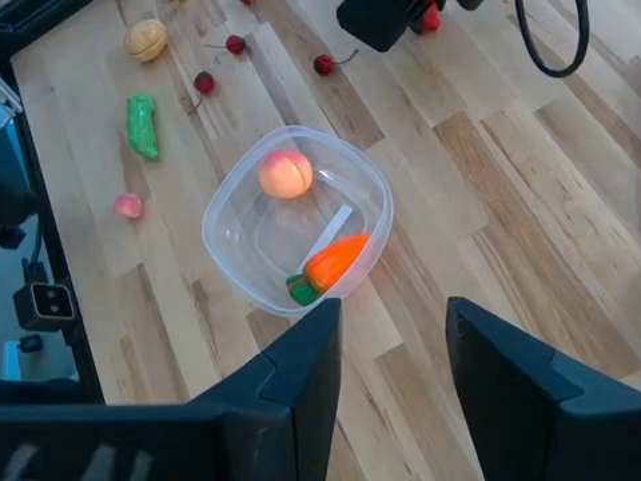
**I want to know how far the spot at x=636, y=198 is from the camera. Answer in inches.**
14.5 in

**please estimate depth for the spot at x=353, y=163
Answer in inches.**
18.2 in

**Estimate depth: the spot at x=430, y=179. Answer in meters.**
0.434 m

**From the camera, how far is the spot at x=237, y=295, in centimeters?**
46.5 cm

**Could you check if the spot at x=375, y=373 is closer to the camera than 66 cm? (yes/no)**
yes

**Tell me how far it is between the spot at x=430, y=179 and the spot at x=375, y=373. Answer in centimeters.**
19.9 cm

